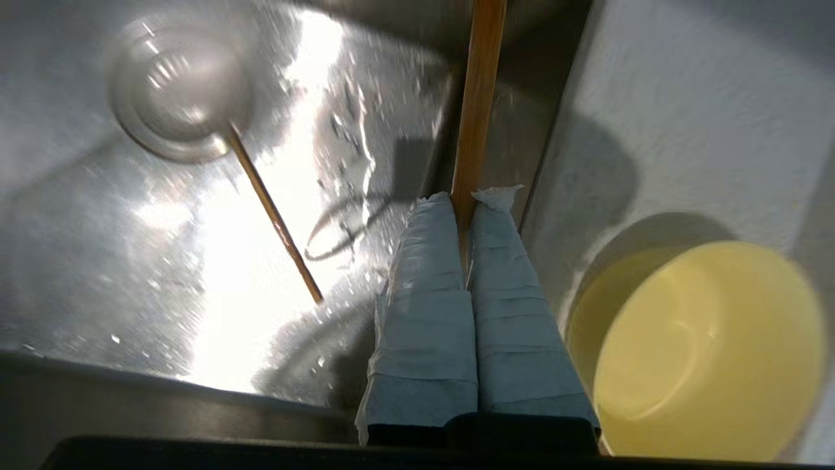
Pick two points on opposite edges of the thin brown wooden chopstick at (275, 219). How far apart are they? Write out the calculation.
Real size ≈ 18.8 cm
Edges: (228, 129), (319, 302)
Apparent size = √((319 - 228)² + (302 - 129)²) = 195 px
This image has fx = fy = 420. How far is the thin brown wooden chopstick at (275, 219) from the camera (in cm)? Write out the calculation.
Depth = focal length × real size / apparent size = 420 × 18.8 / 195 = 40.5 cm
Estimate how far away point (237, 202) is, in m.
0.404
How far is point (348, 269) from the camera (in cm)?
42.7
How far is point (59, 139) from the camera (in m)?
0.371
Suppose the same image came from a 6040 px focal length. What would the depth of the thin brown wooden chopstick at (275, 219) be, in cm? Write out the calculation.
Depth = focal length × real size / apparent size = 6040 × 18.8 / 195 = 582.3 cm
